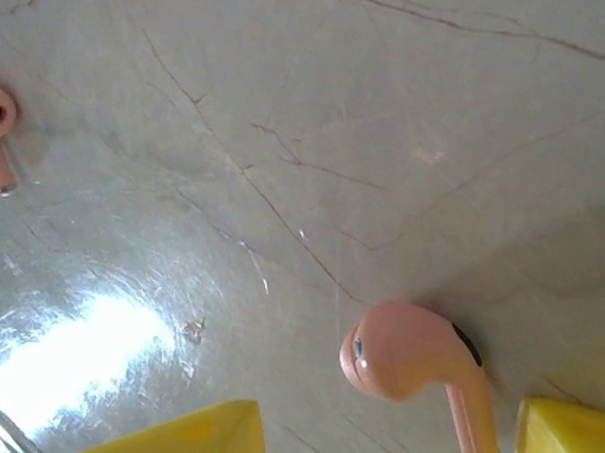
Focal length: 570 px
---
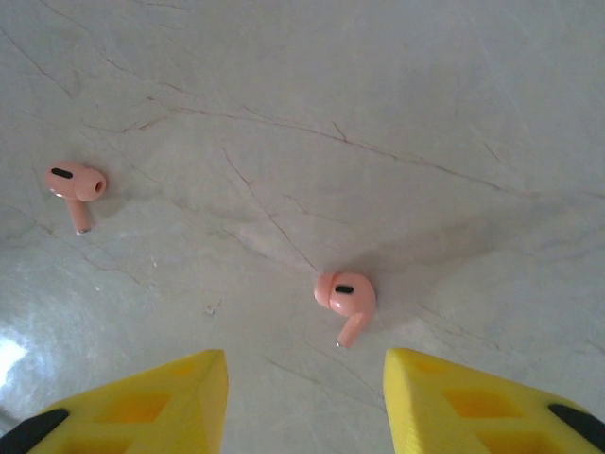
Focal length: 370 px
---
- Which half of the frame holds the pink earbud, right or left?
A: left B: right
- A
